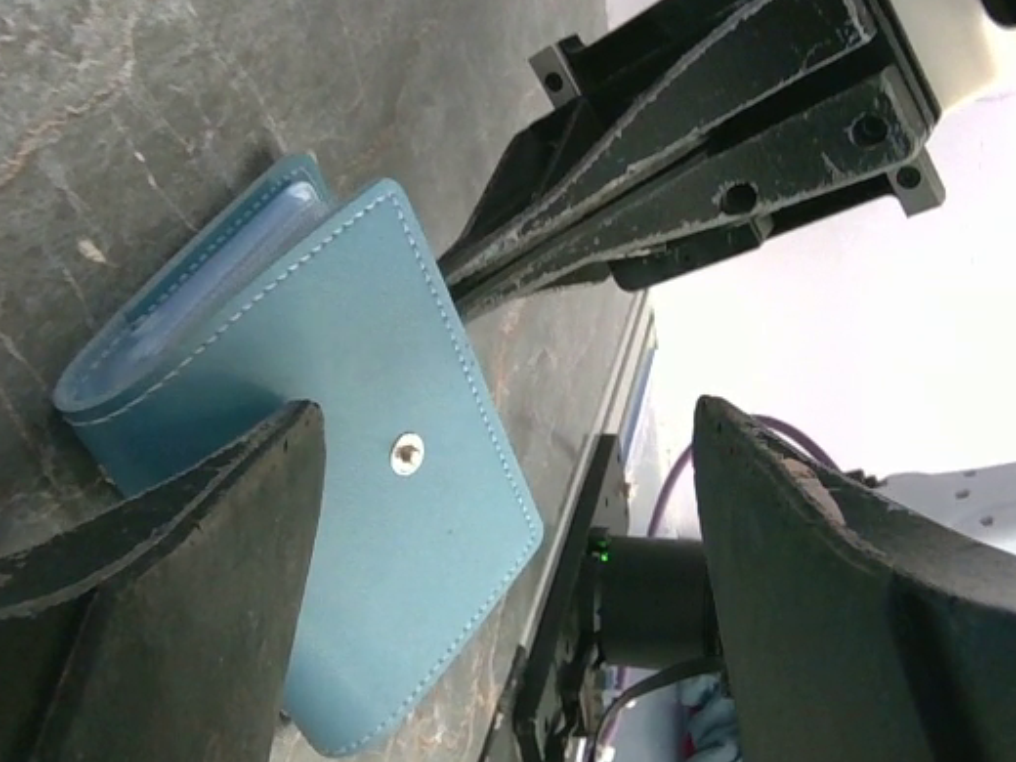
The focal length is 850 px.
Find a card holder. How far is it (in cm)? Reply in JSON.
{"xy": [297, 309], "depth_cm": 14.8}
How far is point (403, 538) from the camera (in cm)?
17.0
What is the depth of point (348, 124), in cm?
21.7
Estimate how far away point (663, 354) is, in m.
0.71
